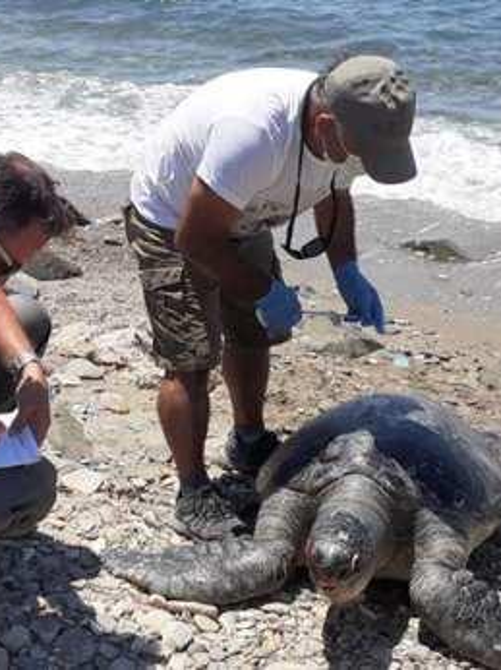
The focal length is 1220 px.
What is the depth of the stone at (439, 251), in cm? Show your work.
Endpoints: (400, 244), (471, 260)
Real size ≈ 40.6 cm
Apparent size = sqrt((471 - 400)^2 + (260 - 244)^2) = 73 px
Depth = focal length * real size / apparent size = 1220 * 40.6 / 73 = 678.5 cm
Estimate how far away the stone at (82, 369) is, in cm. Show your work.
Endpoints: (60, 366), (103, 376)
Real size ≈ 16.1 cm
Apparent size = sqrt((103 - 60)^2 + (376 - 366)^2) = 44 px
Depth = focal length * real size / apparent size = 1220 * 16.1 / 44 = 446.4 cm
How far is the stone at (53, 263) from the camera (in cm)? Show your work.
Endpoints: (23, 270), (80, 267)
Real size ≈ 27.2 cm
Apparent size = sqrt((80 - 23)^2 + (270 - 267)^2) = 57 px
Depth = focal length * real size / apparent size = 1220 * 27.2 / 57 = 582.2 cm
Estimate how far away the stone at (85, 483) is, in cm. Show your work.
Endpoints: (60, 475), (103, 485)
Real size ≈ 12.6 cm
Apparent size = sqrt((103 - 60)^2 + (485 - 475)^2) = 44 px
Depth = focal length * real size / apparent size = 1220 * 12.6 / 44 = 349.4 cm
